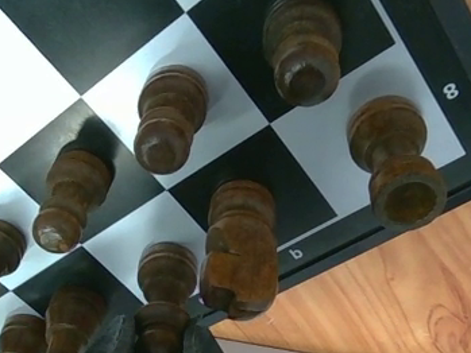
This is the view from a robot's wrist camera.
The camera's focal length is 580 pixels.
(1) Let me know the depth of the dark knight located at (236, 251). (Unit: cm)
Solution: Depth: 13 cm.
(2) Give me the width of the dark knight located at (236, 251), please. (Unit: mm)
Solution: Best guess: 17 mm.
